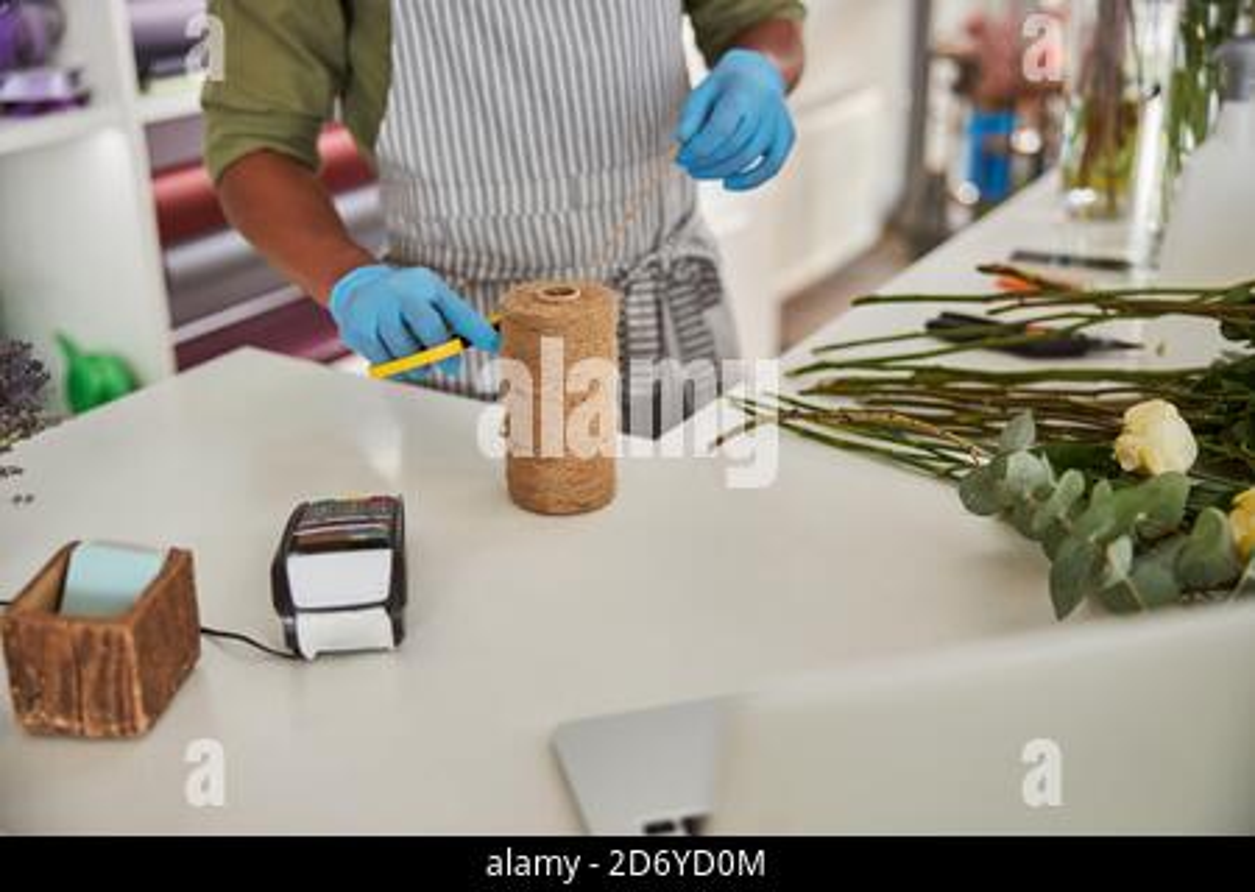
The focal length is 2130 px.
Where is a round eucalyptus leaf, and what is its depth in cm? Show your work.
Pixel: (1208, 556)
Edge pixels: (1203, 589), (1214, 508)
Apparent size = √((1214 - 1203)² + (589 - 508)²) = 82 px
Actual size ≈ 5.7 cm
Depth = focal length · actual size / apparent size = 2130 · 5.7 / 82 = 148.1 cm
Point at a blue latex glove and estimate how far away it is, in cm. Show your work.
Pixel: (405, 316)
Edge pixels: (330, 302), (497, 335)
Apparent size = √((497 - 330)² + (335 - 302)²) = 170 px
Actual size ≈ 14.7 cm
Depth = focal length · actual size / apparent size = 2130 · 14.7 / 170 = 184.2 cm
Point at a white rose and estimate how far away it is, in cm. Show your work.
Pixel: (1155, 441)
Edge pixels: (1125, 427), (1197, 455)
Apparent size = √((1197 - 1125)² + (455 - 427)²) = 77 px
Actual size ≈ 5.9 cm
Depth = focal length · actual size / apparent size = 2130 · 5.9 / 77 = 163.2 cm
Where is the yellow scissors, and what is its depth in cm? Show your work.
Pixel: (428, 355)
Edge pixels: (372, 377), (500, 324)
Apparent size = √((500 - 372)² + (377 - 324)²) = 139 px
Actual size ≈ 11.6 cm
Depth = focal length · actual size / apparent size = 2130 · 11.6 / 139 = 177.8 cm
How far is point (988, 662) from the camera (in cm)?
116.0
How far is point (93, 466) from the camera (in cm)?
187.7
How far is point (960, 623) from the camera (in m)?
1.596
